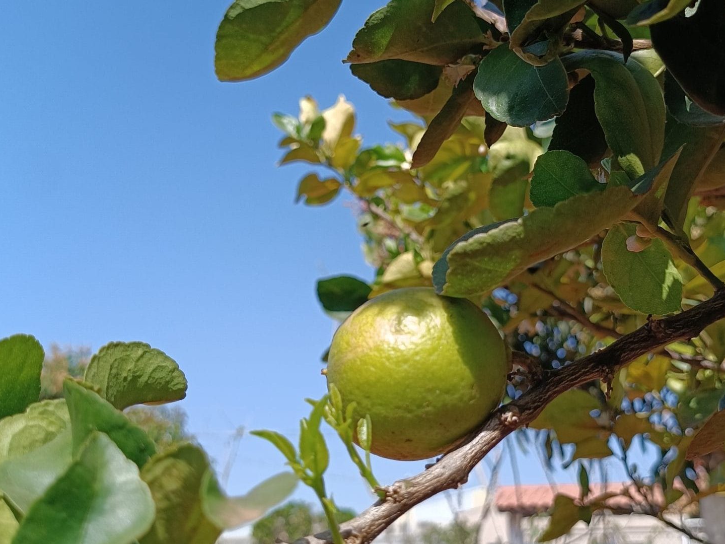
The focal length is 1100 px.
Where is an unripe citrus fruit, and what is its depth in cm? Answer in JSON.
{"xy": [419, 370], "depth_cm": 36.2}
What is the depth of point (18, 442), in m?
0.281
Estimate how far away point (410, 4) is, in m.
0.366
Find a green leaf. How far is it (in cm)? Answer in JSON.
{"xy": [533, 237], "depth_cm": 30.2}
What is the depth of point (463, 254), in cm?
30.2
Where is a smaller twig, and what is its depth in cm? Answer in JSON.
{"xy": [690, 258], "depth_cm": 36.0}
